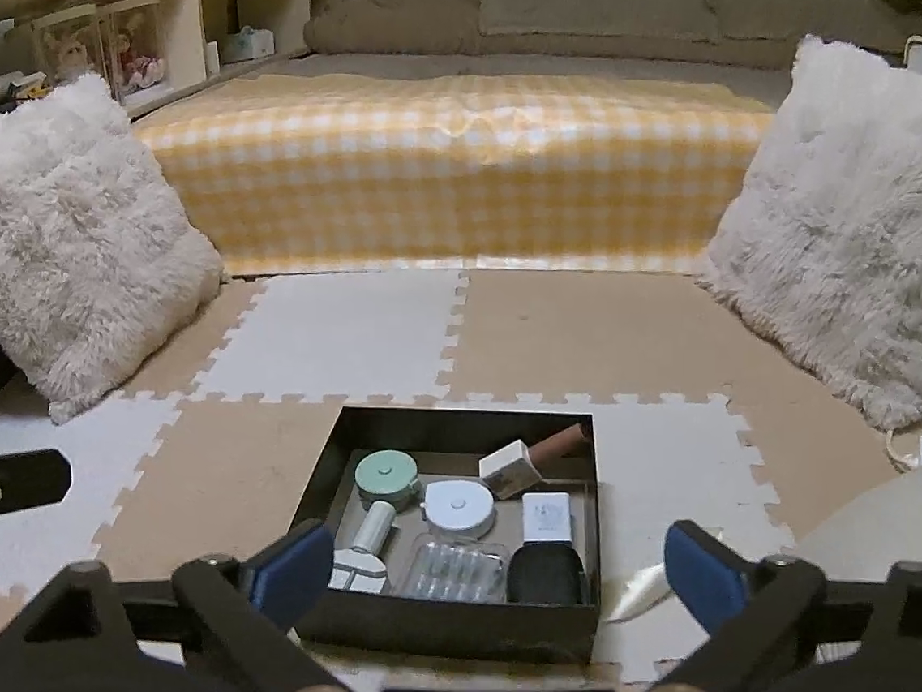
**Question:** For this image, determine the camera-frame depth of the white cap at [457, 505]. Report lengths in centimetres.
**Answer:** around 44.9 cm

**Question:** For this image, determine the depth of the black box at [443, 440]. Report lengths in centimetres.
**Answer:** around 48.3 cm

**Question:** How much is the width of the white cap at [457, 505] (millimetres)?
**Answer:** around 57 mm

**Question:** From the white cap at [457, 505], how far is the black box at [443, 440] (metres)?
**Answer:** around 0.059 m

